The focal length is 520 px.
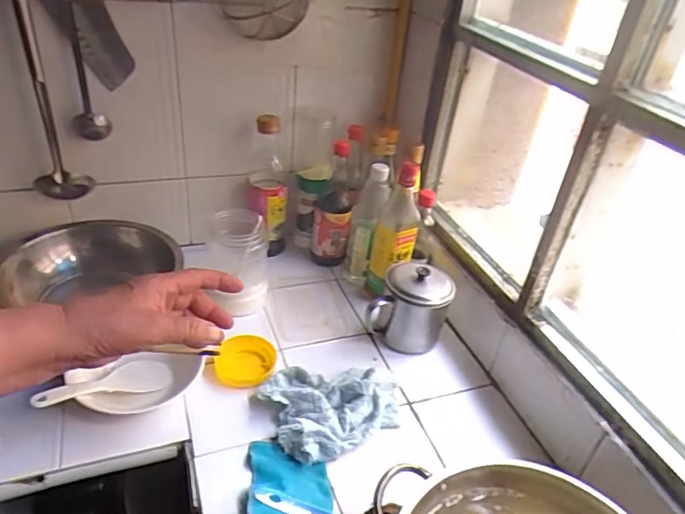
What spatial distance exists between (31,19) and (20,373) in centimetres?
48.5

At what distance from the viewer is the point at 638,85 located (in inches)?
20.55

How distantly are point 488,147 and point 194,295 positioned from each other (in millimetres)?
575

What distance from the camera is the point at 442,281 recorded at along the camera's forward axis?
0.792 meters

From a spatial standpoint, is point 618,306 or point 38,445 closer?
point 38,445

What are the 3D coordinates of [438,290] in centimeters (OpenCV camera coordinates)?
(14.2, 4.9, 77.2)

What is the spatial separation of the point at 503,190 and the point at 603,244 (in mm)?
298

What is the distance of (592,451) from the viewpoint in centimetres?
62.1

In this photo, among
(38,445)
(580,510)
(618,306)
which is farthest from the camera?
(618,306)

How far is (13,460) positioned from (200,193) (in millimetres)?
438

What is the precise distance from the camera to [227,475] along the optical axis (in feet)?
2.054

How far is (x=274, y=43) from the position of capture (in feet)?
2.076

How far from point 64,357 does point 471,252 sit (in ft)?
1.942

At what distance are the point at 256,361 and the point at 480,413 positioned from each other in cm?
33.3

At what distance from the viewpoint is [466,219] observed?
91.2cm

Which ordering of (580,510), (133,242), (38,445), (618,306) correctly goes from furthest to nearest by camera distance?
(133,242) > (618,306) > (38,445) > (580,510)

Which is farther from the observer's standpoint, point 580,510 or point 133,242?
point 133,242

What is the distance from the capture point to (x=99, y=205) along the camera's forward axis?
77.5 cm

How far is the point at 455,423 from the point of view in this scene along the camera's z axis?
2.479ft

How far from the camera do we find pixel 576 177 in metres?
0.592

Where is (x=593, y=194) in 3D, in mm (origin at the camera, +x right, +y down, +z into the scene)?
(289, -72, 605)

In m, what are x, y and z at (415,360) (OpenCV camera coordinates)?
(0.111, 0.157, 0.798)

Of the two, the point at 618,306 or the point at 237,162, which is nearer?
the point at 618,306
